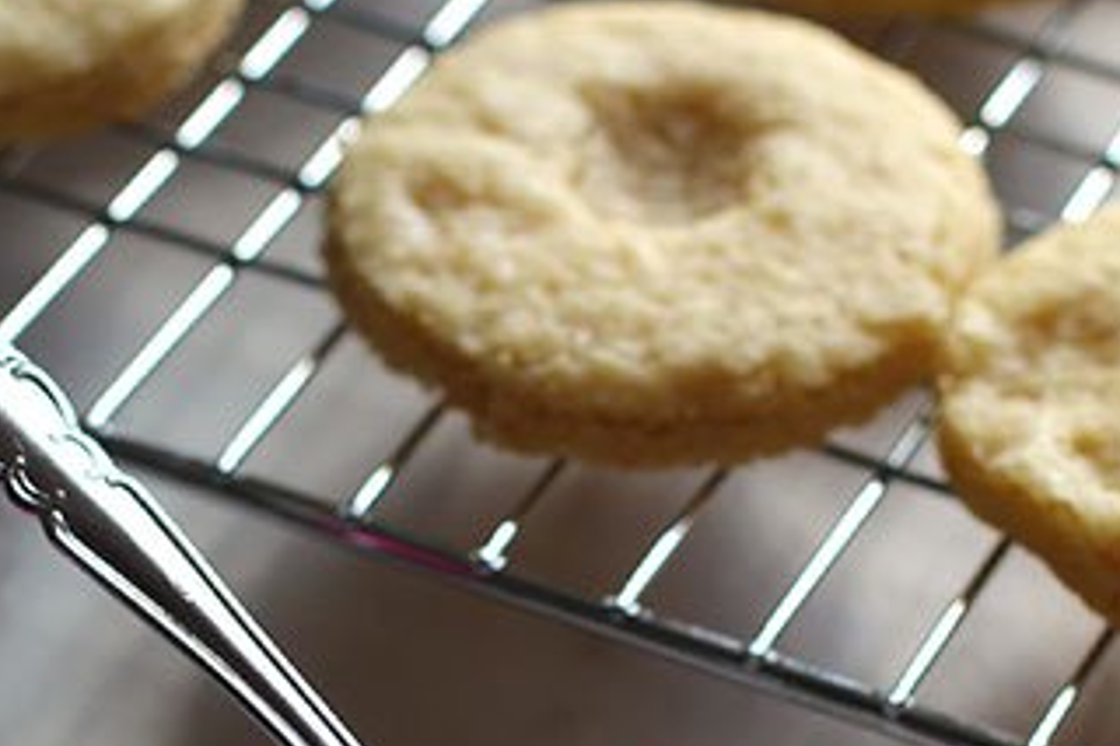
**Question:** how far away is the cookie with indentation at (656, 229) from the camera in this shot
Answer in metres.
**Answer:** Around 0.494 m

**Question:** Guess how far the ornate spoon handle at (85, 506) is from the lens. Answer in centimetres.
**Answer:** Around 42.1 cm

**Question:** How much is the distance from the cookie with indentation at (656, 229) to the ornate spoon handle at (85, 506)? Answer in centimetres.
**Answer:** Around 9.3 cm

